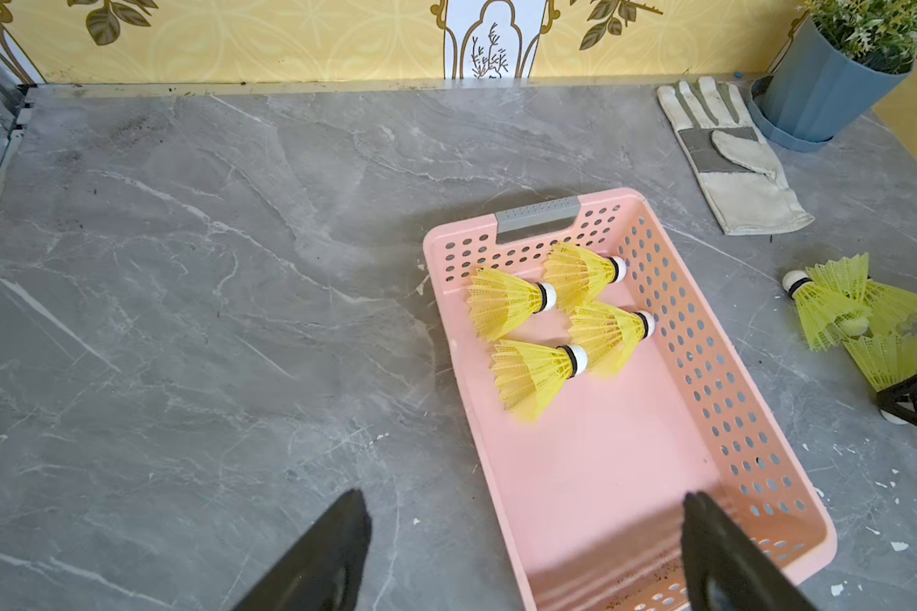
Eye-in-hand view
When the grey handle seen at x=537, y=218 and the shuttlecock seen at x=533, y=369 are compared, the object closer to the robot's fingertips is the shuttlecock.
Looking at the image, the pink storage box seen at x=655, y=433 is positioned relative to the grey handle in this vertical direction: down.
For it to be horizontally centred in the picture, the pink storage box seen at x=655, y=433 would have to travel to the left.
